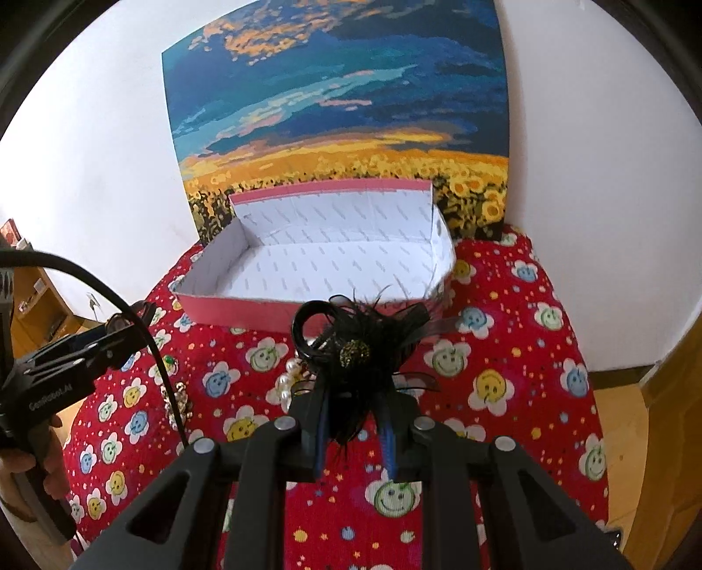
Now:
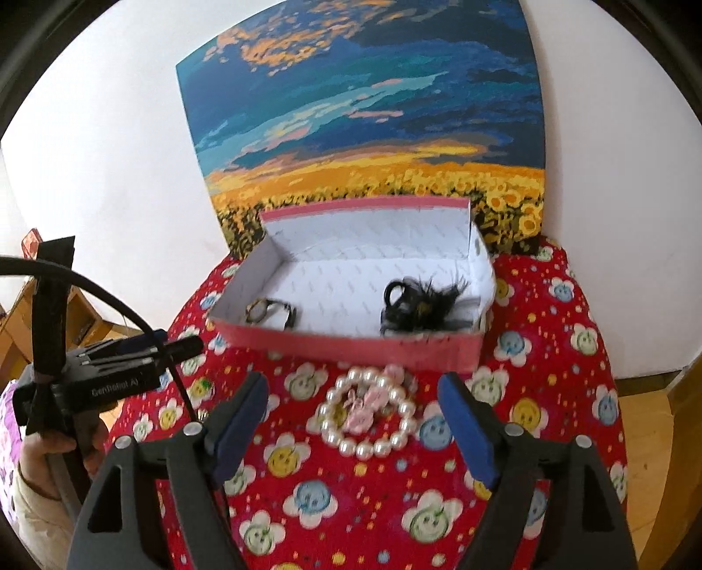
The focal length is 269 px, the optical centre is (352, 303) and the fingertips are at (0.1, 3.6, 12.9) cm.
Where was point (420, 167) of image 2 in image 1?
[386, 153]
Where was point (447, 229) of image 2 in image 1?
[410, 211]
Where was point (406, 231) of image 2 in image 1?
[370, 214]
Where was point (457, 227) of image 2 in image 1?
[419, 209]
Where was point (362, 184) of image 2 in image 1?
[329, 169]
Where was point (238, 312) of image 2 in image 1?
[204, 288]
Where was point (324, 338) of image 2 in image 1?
[286, 306]
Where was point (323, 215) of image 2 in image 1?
[290, 198]
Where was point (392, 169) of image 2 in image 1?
[359, 155]
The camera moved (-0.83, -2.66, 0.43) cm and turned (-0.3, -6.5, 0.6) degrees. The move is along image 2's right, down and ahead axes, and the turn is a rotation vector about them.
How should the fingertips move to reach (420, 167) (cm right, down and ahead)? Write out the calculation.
Same point in image 1: (386, 153)
Lens distortion: too large to triangulate
Depth by eye ≈ 28.6 cm
Right of the camera ≈ 8.2 cm
Down from the camera ≈ -16.4 cm
Offset = (right, down, depth) − fingertips = (8.2, -16.4, 28.6) − (0.1, 3.6, 12.9) = (8.1, -20.0, 15.7) cm
Between the fingers? no
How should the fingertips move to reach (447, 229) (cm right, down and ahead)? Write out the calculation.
Same point in image 1: (410, 211)
Lens distortion: small
Corrected for the turn = (410, 211) rotated by (0.3, 6.5, -0.6) degrees = (442, 206)
Parallax in y = 206 − 229 = -23 px
Pixels from centre = 206 − 303 = -97 px
Depth = (focal length × move down − pixels from centre × move ahead) / parallax = (269 × (-2.66) − (-97) × 0.43) / (-23) = (-715.54 − (-41.71)) / (-23) = -673.83 / (-23) = 29.3 cm
Right of the camera ≈ 11.1 cm
Down from the camera ≈ -8.7 cm
Offset = (right, down, depth) − fingertips = (11.1, -8.7, 29.3) − (0.1, 3.6, 12.9) = (11.0, -12.3, 16.4) cm
Between the fingers? no
